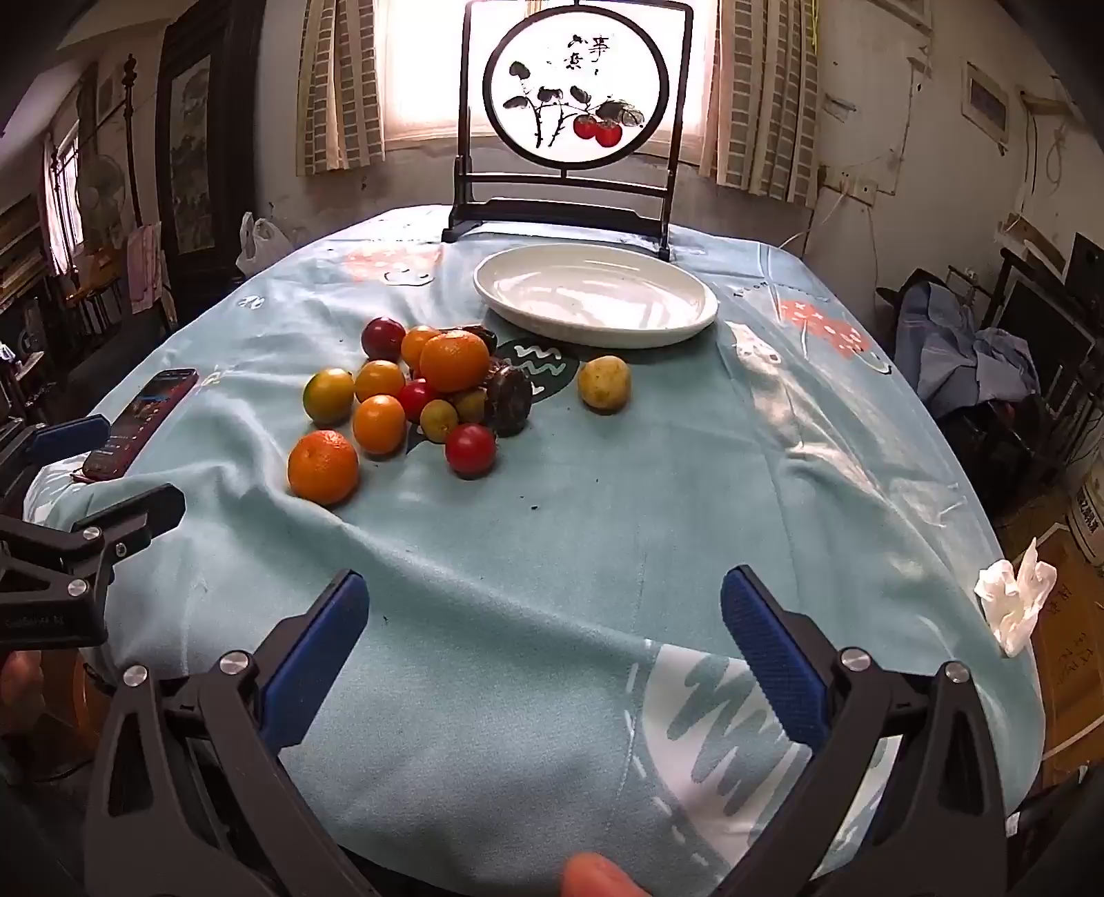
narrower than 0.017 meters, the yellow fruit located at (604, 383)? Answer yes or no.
no

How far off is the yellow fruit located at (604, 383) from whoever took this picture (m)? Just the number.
0.289

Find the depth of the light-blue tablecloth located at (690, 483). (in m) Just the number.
0.251

